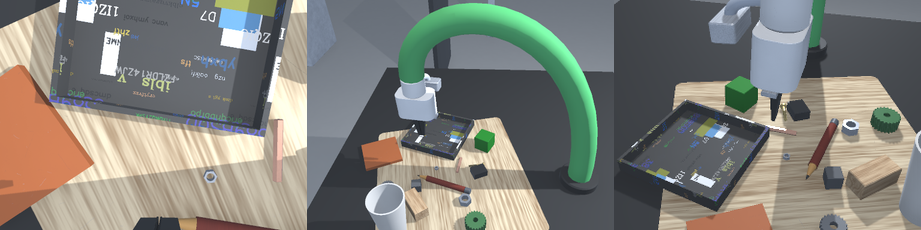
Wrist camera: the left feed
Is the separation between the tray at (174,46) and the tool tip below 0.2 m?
Yep
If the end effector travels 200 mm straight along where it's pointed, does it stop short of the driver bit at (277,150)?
Nope
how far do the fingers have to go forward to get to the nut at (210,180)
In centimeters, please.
Close to 9.5 cm.
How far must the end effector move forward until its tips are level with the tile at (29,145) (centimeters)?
Something like 8.9 cm.
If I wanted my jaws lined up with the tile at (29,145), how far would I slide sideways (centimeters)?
Maybe 11.2 cm left.
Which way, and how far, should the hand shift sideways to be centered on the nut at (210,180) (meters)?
0.033 m right to line up with the nut at (210,180).
